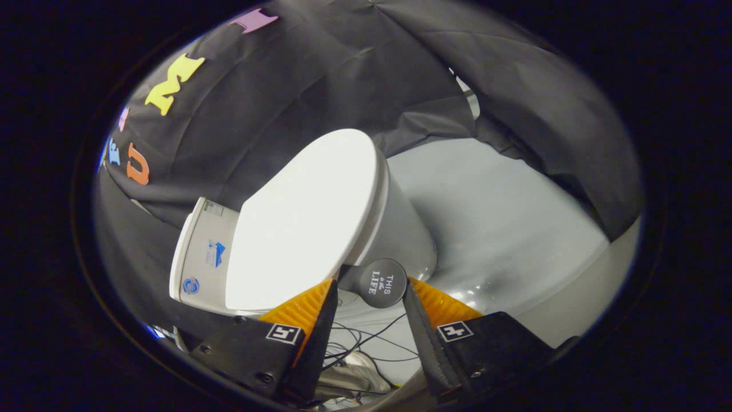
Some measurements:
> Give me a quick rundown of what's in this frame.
A fisheye view shows a two-jaw gripper with a round black lettered object between its fingers, in front of a white toilet with its lid down, with dark fabric and colourful letters behind.
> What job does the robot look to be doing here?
Possibly handling an object near a toilet
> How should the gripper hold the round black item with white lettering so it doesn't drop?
Firm, even squeeze from both sides
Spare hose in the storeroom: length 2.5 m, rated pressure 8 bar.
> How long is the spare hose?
2.5 m
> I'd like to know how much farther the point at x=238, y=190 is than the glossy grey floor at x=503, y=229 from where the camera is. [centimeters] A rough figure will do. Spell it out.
Forty-nine centimetres
